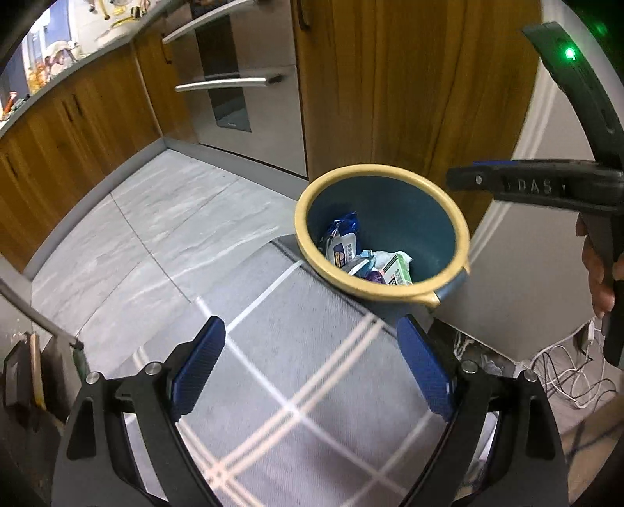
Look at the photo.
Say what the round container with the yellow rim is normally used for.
It is normally used for holding rubbish.
For this image, determine the depth of the spot at [190, 320].
282 mm
Depth check: which is nearer the camera, the spot at [450, 93] or the spot at [409, 335]?
The spot at [409, 335]
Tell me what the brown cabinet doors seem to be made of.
Wood, or a wood-look finish
Which sits in front relative to the camera, the grey checked rug located at [312, 409] or the blue wipes packet located at [343, 242]?
The grey checked rug
Estimate how far from the lens the green-and-white box located at [397, 270] is.
436 mm
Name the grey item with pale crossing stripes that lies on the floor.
A checked rug or mat
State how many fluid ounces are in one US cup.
8 fluid ounces
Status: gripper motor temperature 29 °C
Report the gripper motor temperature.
The gripper motor temperature is 29 °C.
